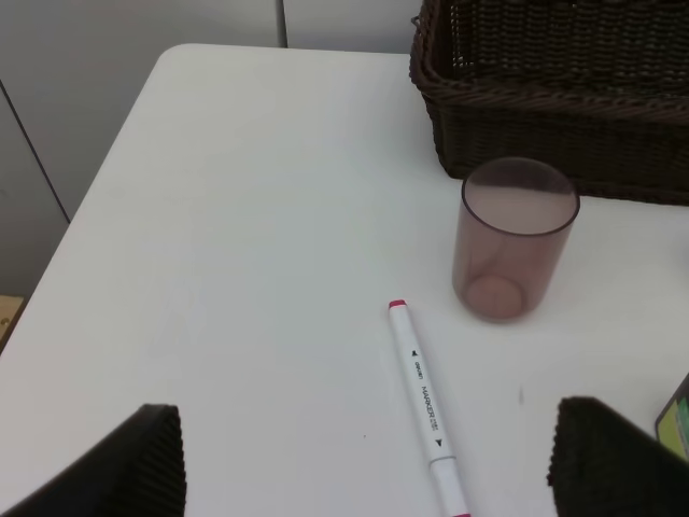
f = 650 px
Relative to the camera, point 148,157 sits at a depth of 51.7 centimeters.
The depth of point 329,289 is 42.7 centimeters.
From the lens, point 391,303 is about 40.8 centimeters away.
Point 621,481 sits 8.8 centimeters from the camera.
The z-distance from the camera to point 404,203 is 47.7 centimeters.
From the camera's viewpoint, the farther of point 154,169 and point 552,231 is point 154,169.
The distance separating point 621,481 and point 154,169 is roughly 46.7 centimeters.
